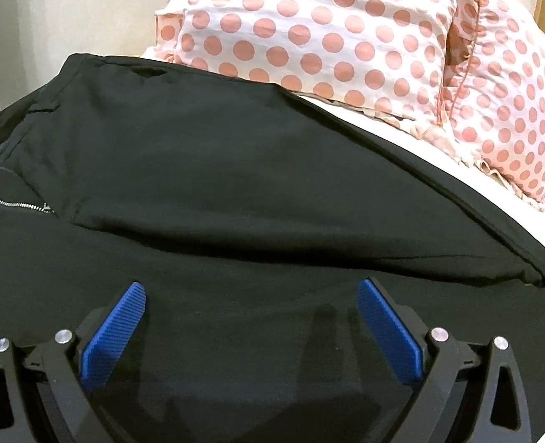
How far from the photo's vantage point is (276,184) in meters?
0.153

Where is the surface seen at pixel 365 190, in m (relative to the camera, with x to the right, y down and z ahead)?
(0.064, -0.021, 0.168)

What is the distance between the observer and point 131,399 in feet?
0.253

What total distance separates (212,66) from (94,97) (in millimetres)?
166

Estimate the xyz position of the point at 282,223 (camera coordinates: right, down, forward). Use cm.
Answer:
(0.5, 0.1, 13.5)

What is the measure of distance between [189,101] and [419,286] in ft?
0.800

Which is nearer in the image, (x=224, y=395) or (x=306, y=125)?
(x=224, y=395)

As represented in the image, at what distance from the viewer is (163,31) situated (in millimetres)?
299

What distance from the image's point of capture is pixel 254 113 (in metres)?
0.215

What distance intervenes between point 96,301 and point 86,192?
2.91 inches

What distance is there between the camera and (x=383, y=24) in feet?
0.794

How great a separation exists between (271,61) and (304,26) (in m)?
0.066

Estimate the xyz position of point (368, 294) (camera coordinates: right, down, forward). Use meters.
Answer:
(0.042, 0.032, 0.102)

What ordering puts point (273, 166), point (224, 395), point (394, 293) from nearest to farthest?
point (224, 395)
point (394, 293)
point (273, 166)

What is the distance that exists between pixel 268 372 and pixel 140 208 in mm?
107

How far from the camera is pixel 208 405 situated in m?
0.086

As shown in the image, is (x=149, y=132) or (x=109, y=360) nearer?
(x=109, y=360)

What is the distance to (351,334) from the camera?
120mm

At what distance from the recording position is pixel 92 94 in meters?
0.199

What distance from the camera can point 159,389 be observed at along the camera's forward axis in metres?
0.085

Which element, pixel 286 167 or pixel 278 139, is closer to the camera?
pixel 286 167

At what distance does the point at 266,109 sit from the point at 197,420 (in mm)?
243

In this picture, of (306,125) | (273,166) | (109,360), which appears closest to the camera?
(109,360)
